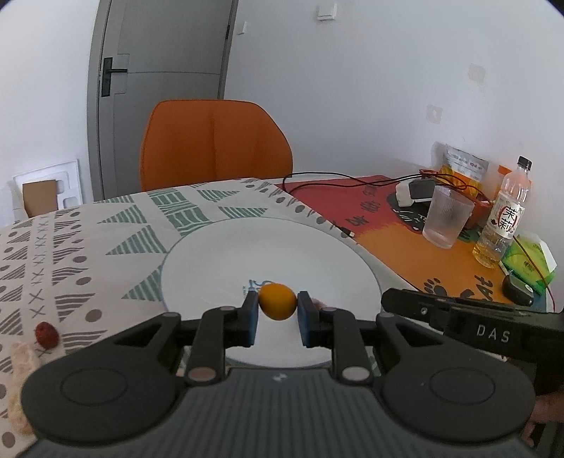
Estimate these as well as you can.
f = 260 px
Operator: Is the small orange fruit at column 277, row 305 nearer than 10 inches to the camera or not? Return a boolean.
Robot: true
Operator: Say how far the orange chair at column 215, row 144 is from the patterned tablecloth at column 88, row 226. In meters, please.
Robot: 0.495 meters
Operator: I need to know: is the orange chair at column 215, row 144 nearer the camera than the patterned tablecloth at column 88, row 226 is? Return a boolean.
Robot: false
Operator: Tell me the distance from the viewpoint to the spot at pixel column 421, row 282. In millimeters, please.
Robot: 322 millimeters
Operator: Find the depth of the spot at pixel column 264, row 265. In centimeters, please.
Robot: 27.3 centimeters
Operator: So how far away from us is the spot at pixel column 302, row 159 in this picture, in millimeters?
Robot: 1076 millimeters
